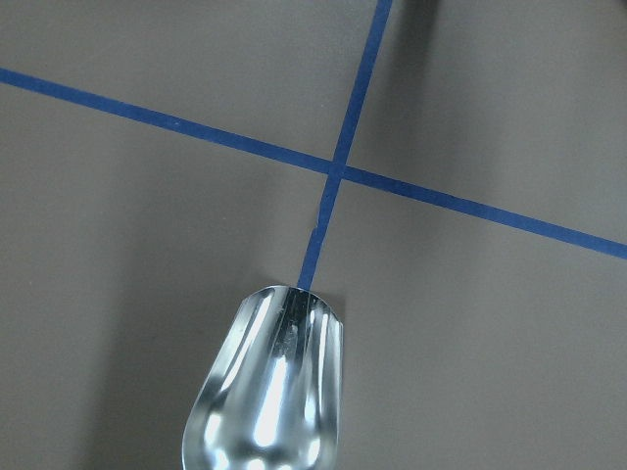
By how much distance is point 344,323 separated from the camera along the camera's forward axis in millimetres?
323

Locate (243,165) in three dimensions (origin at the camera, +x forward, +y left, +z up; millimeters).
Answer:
(321, 51, 48)

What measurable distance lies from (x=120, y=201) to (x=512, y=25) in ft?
1.005

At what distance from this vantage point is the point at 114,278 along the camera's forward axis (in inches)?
12.59

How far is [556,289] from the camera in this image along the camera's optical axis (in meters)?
0.326

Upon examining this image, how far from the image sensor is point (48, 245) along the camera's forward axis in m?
0.319

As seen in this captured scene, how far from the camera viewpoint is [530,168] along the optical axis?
0.324 metres

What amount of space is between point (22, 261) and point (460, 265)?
311mm

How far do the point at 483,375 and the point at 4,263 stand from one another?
0.349 meters

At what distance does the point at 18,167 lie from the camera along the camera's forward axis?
1.043 feet

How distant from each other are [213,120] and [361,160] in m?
0.109

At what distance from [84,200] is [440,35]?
27.8 centimetres

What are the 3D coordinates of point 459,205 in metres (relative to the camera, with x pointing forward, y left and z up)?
(0.323, -0.104, 0.020)

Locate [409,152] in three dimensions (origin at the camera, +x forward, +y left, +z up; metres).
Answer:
(0.323, -0.067, 0.058)

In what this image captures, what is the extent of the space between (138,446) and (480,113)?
1.115 feet

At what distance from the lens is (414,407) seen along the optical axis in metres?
0.324

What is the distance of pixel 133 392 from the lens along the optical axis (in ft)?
1.051

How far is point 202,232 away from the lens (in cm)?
32.1
